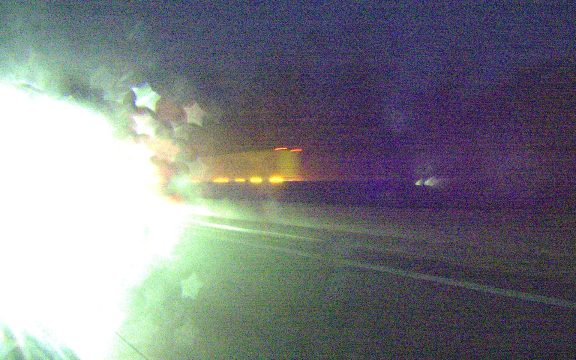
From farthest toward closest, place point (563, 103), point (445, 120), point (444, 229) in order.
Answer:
point (445, 120)
point (563, 103)
point (444, 229)

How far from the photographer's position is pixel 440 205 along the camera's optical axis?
613cm

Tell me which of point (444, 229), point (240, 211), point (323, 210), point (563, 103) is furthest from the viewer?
point (563, 103)

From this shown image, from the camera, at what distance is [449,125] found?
31.5 meters

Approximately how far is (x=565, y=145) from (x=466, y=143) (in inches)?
287

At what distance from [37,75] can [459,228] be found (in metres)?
6.11

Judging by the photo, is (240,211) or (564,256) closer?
(564,256)

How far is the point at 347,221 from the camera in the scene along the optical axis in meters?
6.93

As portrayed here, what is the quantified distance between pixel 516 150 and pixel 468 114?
5.29m

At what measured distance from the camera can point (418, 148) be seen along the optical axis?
118 feet

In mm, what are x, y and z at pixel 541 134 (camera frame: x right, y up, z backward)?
(23011, 3873, -26703)

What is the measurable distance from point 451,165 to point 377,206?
29202 millimetres

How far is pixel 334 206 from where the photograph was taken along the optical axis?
725cm

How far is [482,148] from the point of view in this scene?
29.4 meters

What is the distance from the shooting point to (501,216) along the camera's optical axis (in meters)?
5.08

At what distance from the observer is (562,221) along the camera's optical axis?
15.0ft

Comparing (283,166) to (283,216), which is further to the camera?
(283,166)

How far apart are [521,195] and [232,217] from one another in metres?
7.47

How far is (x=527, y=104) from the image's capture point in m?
27.0

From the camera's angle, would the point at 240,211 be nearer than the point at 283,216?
No

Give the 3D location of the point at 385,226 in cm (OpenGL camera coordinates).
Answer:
(216, -98, -636)

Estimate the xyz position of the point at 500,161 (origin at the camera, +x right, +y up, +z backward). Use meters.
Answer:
(25.20, 2.00, -34.72)

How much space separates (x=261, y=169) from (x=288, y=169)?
288 centimetres
